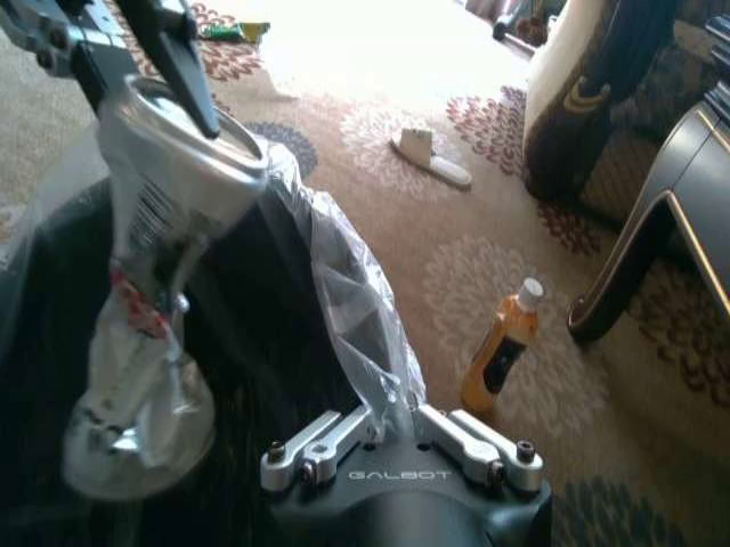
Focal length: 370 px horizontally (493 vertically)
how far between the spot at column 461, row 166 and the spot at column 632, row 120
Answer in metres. Approx. 0.477 m.
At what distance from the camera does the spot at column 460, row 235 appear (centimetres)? Approx. 99.5 cm.
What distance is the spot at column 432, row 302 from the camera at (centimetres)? Approx. 81.2 cm.
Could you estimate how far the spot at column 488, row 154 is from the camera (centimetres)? Approx. 134.7 cm.
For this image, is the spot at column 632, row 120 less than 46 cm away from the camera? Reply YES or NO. NO.
